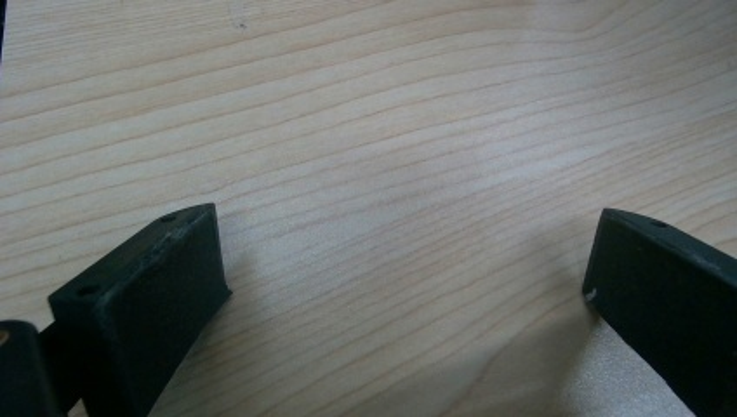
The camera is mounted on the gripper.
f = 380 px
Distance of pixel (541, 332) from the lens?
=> 95 millimetres
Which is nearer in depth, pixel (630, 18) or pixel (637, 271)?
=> Pixel (637, 271)
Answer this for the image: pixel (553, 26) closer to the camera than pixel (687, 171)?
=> No
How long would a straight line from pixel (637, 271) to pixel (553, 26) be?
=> 106 millimetres
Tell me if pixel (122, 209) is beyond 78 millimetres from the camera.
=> Yes
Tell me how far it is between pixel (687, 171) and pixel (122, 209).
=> 170 millimetres
